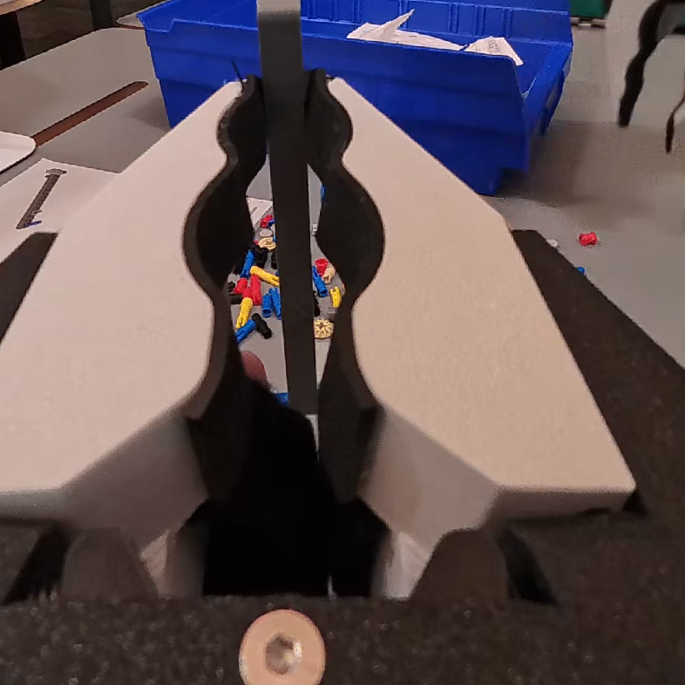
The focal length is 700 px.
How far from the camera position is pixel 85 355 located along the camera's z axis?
79mm

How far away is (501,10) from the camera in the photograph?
1.840ft

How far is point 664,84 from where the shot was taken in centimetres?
62.0

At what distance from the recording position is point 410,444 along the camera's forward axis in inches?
2.92

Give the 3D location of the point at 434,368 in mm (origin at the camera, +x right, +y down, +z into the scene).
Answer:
(10, 1, 80)

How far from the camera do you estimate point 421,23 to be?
59.2 cm

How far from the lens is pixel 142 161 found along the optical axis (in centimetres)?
10.6

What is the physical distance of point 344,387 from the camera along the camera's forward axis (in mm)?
81

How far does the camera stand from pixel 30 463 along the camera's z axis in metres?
0.070

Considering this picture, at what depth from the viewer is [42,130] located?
0.554 meters
